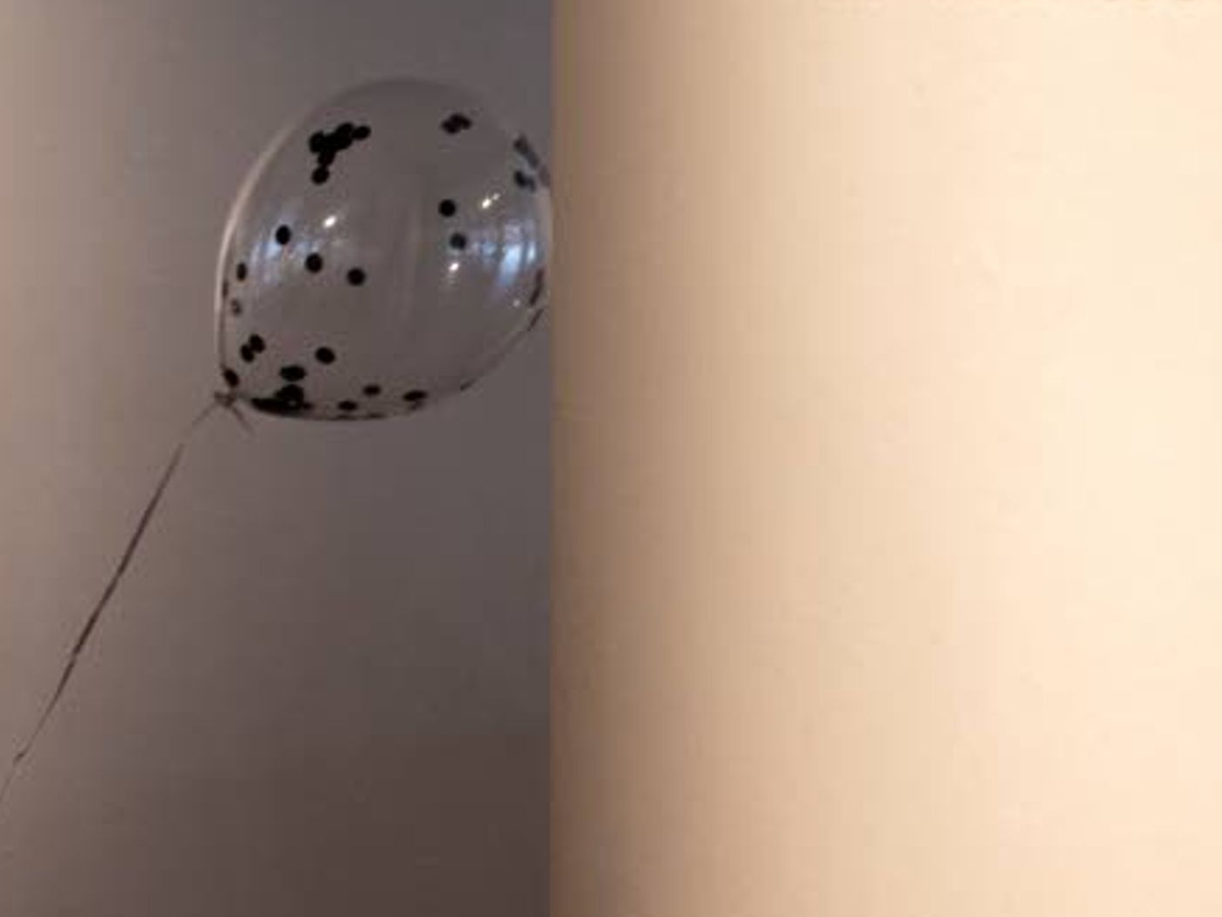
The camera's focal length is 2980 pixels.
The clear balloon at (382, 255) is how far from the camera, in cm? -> The depth is 228.2 cm.
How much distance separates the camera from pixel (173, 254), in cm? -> Close to 294.9 cm.
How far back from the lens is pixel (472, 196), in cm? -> Roughly 230.4 cm.
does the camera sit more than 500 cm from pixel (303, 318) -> no
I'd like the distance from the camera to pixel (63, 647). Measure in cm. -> I'd say 296.4 cm.
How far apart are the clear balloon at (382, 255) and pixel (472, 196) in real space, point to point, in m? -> Somewhere around 0.085 m.
